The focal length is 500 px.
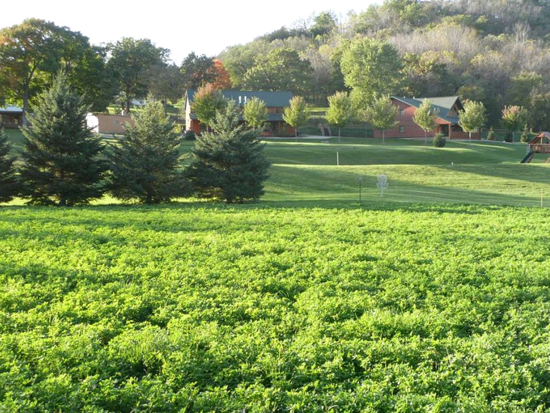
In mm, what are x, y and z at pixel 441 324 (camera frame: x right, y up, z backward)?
(2062, -1453, -6172)

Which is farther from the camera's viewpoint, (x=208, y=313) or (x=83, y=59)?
(x=83, y=59)

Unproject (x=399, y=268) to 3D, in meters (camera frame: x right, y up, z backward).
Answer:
(2.12, -1.05, -8.55)

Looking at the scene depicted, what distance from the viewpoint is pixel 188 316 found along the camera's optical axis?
620cm

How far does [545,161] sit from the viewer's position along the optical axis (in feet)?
148

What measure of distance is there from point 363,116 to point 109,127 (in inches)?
1197

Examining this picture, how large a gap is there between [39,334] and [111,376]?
133 centimetres

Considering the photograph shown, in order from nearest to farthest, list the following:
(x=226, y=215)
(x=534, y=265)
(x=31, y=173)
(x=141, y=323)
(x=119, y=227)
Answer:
(x=141, y=323)
(x=534, y=265)
(x=119, y=227)
(x=226, y=215)
(x=31, y=173)

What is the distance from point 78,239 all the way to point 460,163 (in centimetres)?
3827

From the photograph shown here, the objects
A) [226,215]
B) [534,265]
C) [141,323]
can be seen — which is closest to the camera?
[141,323]

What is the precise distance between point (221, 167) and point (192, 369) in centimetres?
1739

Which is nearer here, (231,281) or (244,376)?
(244,376)

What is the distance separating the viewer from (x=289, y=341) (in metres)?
5.60

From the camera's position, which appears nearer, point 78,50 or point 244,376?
point 244,376

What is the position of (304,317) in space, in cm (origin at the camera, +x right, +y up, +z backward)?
(37, -140, -633)

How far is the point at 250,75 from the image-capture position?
7760 cm

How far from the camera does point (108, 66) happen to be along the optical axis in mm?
60158

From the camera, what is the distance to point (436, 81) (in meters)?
77.9

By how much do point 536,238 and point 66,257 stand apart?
9.82m

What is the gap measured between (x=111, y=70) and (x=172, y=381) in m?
59.4

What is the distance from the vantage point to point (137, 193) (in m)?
19.9

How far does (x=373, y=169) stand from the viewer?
3519cm

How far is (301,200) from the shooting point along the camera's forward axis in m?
20.8
